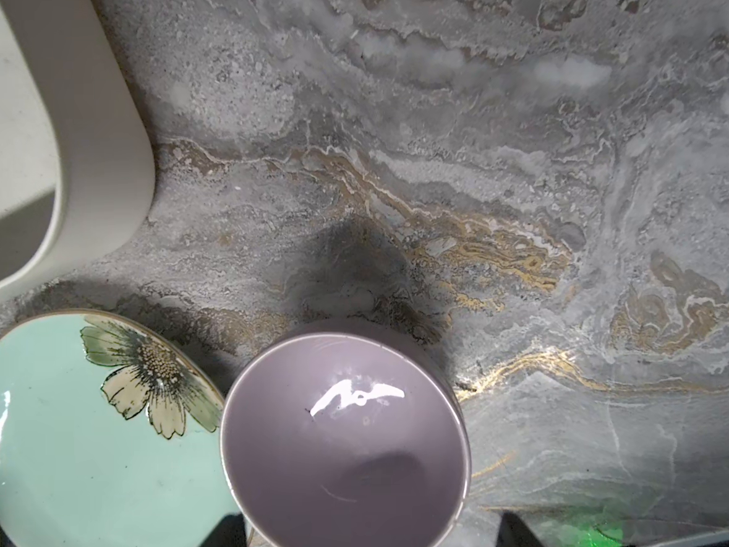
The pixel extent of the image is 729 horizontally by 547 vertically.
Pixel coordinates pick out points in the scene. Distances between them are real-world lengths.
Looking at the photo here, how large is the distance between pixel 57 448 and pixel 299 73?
282 millimetres

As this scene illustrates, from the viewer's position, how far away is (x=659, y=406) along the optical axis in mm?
215

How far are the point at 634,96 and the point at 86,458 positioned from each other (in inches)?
15.03

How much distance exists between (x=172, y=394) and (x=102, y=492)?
10.1cm

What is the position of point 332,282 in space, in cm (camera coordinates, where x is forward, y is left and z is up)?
(23.6, 1.8, -0.5)

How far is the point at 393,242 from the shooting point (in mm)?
226

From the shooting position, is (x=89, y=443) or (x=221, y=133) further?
(x=89, y=443)

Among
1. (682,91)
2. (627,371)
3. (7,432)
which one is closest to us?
(682,91)

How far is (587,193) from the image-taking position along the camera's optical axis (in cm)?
20.6

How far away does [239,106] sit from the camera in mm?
228

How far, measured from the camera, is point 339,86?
0.218m

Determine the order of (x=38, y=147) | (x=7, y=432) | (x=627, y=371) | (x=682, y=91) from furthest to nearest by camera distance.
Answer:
(x=7, y=432) > (x=38, y=147) > (x=627, y=371) > (x=682, y=91)

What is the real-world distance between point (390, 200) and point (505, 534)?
6.48 inches

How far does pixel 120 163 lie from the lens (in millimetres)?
200

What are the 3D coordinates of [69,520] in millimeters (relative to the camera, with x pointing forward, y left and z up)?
(289, 210, -166)

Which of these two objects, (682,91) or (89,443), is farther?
(89,443)

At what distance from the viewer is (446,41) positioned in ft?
0.675

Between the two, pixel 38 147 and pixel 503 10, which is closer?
pixel 503 10

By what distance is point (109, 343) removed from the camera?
0.254 m

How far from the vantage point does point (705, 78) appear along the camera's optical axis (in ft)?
0.624

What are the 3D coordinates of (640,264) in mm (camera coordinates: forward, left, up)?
(207, -139, 4)

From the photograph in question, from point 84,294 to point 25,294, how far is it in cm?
4.4

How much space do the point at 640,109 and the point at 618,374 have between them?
0.124m
